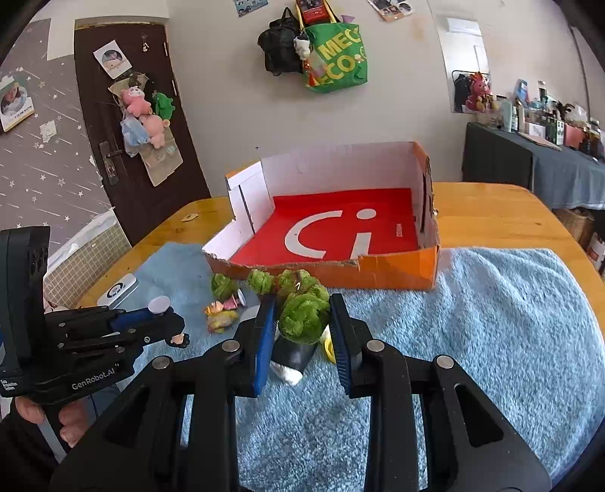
[request] Along the viewing direction, how far away is the surface at (x=340, y=195) in inches?
[reply] 15.9 inches
[request] I'd like the distance from the camera to the surface at (x=191, y=219). Answer in inches.
[reply] 22.4 inches
[request] please estimate depth for the green fuzzy plush toy @ (x=302, y=310)
Answer in inches.
[reply] 4.1 inches
[request] Report the depth value at the surface at (x=253, y=140). Answer in inches.
[reply] 56.1 inches
